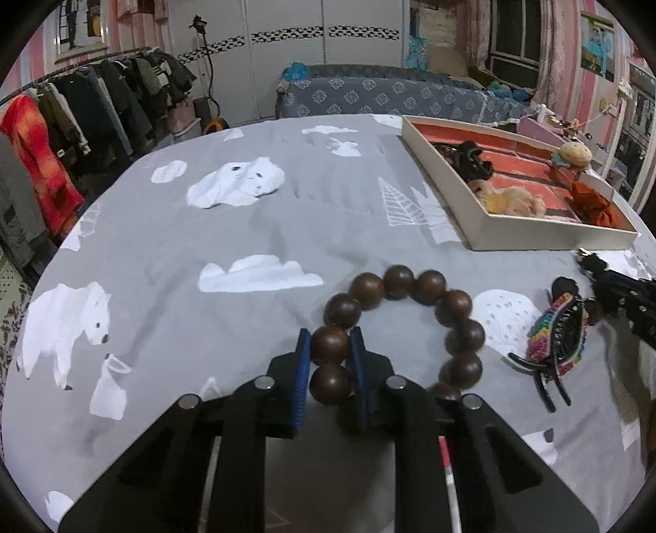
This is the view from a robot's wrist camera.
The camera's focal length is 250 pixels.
Measured from the camera, the spot at [217, 369] is 4.6 inches away.
Between the spot at [335, 465] and the spot at [538, 208], the distance is 9.7 inches.
The camera is separated from the spot at [538, 208] by 6.5 inches.
